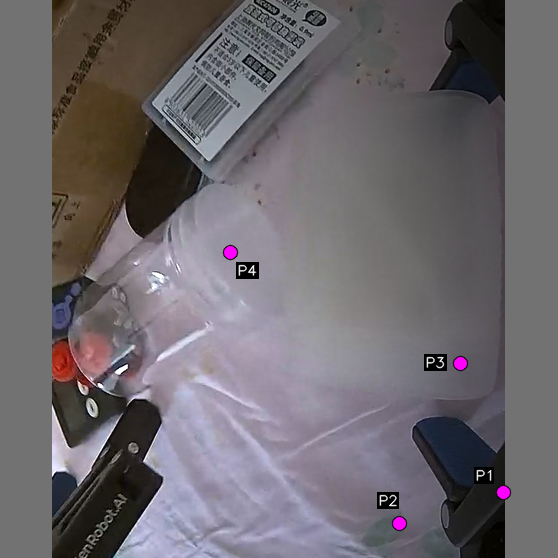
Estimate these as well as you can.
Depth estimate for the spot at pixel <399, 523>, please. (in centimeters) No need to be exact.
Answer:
15
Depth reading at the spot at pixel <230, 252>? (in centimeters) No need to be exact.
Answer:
14
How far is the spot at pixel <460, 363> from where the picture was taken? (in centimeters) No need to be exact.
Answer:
11
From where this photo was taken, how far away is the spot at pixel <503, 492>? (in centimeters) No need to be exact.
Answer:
6
